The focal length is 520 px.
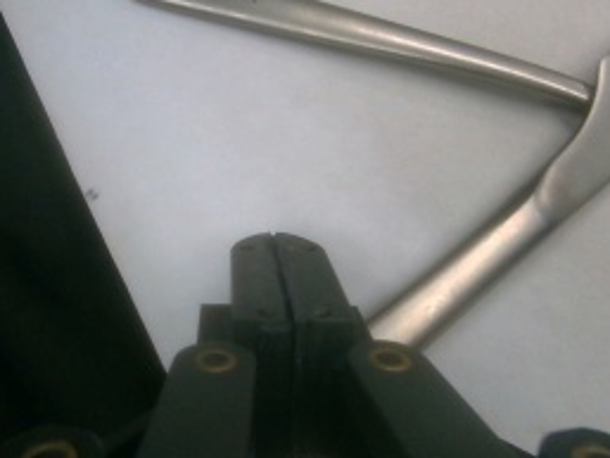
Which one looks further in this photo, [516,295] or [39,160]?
[39,160]

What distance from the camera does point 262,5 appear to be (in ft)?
0.43

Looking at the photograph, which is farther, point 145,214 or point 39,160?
point 39,160

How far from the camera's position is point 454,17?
0.436 ft

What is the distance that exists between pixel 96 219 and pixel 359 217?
61 mm

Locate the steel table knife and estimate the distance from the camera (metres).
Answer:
(544, 210), 0.116 metres

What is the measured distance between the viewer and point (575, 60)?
0.426 ft

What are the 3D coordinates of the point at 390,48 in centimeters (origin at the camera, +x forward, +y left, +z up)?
(12.7, -2.0, 4.3)

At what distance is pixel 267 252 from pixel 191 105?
2.08 inches

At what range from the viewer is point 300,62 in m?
0.13

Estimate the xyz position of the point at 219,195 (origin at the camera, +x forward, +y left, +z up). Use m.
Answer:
(0.119, 0.020, 0.008)

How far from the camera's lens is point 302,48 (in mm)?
129

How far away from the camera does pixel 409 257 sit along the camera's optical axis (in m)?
0.12

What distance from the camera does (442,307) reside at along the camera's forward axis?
0.11 metres

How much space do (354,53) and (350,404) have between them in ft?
0.29

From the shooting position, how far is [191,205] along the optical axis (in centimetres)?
11.8

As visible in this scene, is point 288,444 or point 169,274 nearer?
point 288,444

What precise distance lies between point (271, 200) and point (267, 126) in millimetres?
19
